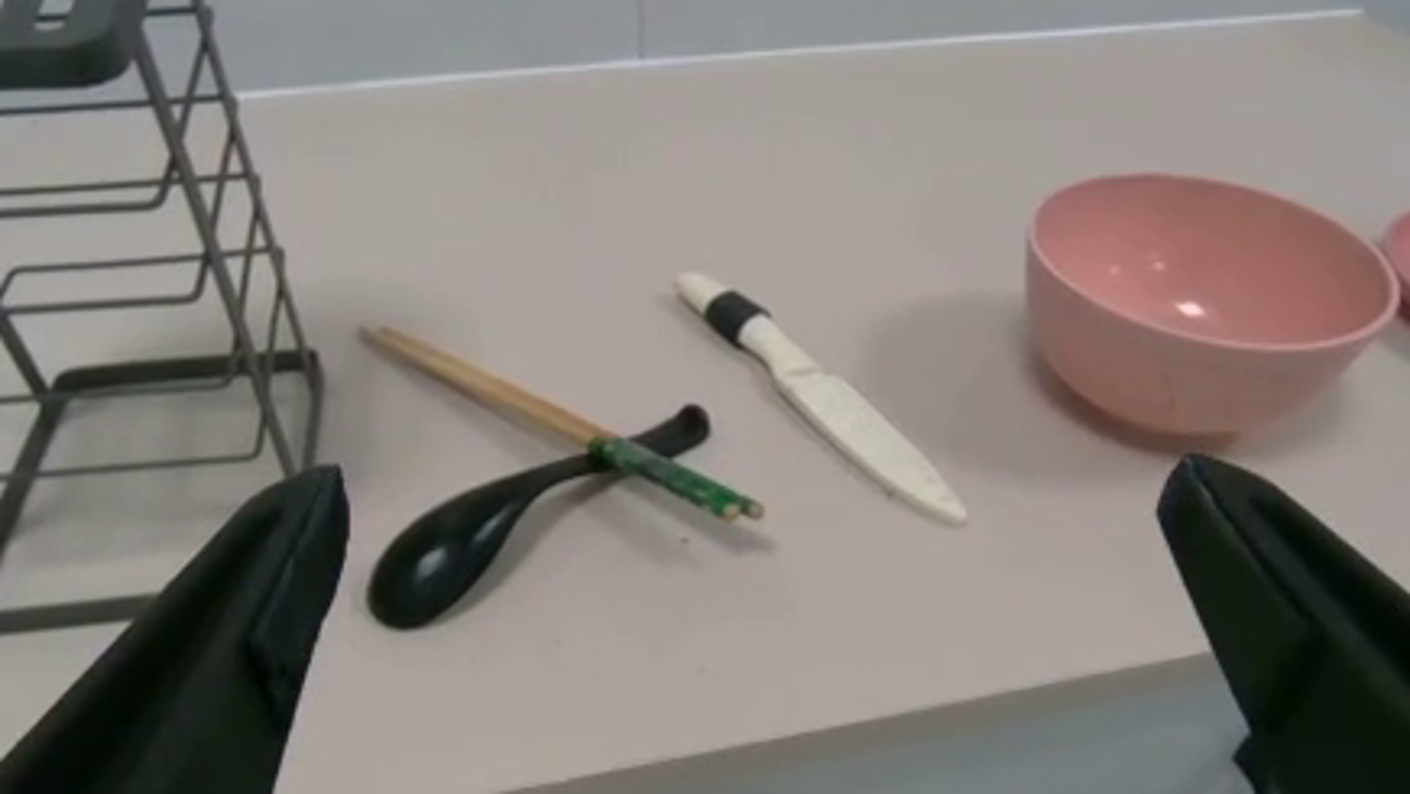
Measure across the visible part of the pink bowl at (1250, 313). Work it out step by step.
Physical size ~ 13.9 cm
Endpoints: (1030, 289), (1378, 327)
Apparent size = sqrt((1378 - 1030)**2 + (327 - 289)**2) = 350 px
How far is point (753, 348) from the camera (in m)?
0.499
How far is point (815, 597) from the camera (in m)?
0.392
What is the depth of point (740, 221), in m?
0.604
